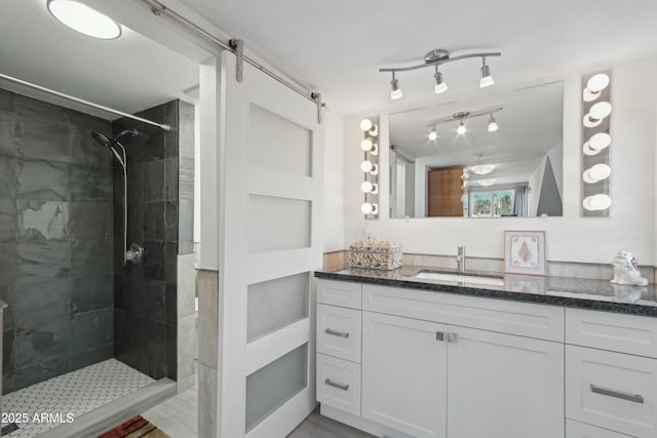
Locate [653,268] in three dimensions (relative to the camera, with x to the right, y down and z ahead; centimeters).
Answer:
(176, 27, 160)

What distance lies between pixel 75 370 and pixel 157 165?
6.05ft

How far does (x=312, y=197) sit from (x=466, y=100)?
128cm

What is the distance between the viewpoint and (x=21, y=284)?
2.18 m

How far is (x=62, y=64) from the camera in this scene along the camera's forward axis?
5.72ft

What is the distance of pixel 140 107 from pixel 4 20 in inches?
42.5

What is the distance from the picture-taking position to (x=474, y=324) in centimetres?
146

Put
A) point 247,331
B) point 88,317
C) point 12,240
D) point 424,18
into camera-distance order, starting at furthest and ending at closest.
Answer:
1. point 88,317
2. point 12,240
3. point 247,331
4. point 424,18

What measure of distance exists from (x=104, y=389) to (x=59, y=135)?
6.59ft

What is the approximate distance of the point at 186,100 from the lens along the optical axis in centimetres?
228

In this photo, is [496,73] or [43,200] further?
[43,200]

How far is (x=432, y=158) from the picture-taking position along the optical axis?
2.23m

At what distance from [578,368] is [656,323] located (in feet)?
1.09

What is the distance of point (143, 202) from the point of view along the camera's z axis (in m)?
2.47

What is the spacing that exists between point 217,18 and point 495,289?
5.91 ft

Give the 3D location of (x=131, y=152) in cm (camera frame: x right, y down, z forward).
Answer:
(-172, -58, 258)

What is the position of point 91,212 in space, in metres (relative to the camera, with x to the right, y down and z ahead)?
(-2.07, -0.05, 2.58)

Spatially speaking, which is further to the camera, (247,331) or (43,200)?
(43,200)

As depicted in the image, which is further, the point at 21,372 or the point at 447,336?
the point at 21,372

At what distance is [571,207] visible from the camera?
1.79 metres

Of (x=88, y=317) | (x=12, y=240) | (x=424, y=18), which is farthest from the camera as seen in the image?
(x=88, y=317)

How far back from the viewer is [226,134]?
1.37 m

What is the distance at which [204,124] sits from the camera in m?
1.45
